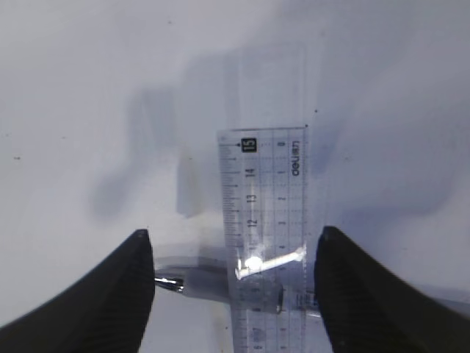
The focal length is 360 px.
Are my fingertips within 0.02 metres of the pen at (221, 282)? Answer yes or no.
no

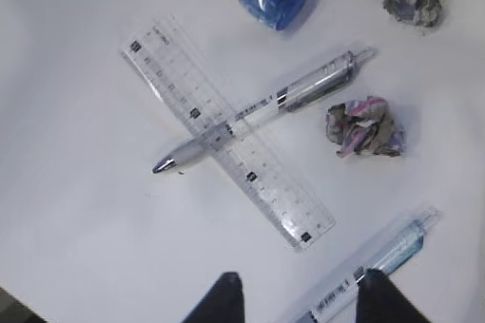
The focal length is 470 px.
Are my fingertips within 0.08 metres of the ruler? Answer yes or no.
no

